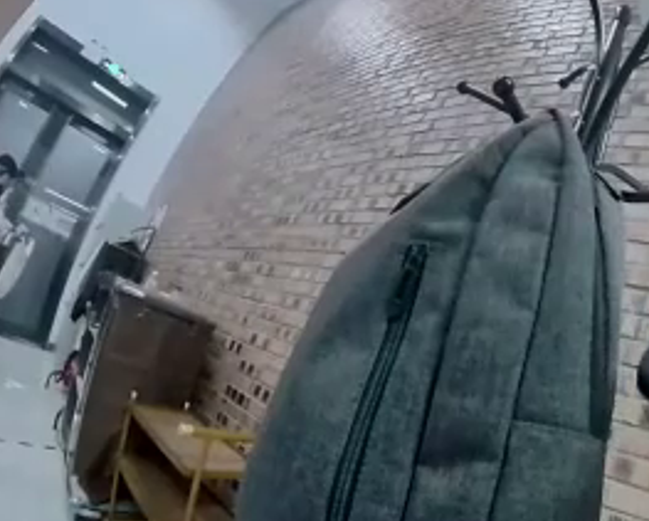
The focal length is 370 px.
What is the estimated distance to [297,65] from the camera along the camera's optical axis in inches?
115.11

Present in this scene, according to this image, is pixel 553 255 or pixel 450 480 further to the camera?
pixel 553 255

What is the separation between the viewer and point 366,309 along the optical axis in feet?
0.68

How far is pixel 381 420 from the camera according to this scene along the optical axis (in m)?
0.16

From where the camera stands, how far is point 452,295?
0.17 m

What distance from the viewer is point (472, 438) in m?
0.13

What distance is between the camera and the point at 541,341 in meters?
0.13

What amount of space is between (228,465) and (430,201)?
1.13 meters

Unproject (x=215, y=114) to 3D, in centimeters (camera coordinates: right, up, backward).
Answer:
(-108.0, 138.8, -394.0)

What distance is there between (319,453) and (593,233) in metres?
0.18

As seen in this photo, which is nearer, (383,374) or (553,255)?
(553,255)

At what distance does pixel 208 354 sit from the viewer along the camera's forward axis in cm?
186.2

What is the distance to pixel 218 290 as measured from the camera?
2.04 metres

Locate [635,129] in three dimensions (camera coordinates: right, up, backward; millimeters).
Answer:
(762, 421, -786)

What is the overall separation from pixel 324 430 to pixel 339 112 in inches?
77.46

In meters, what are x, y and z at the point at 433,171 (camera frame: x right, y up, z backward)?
(0.337, 0.305, -1.252)

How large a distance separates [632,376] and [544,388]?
652 mm

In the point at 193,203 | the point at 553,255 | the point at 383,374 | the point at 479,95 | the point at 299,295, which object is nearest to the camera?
the point at 553,255

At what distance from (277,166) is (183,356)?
1046mm

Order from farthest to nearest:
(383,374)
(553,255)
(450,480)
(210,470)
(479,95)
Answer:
(210,470) → (479,95) → (383,374) → (553,255) → (450,480)

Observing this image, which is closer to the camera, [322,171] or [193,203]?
[322,171]

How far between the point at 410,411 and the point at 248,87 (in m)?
3.87

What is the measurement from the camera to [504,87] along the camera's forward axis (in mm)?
332
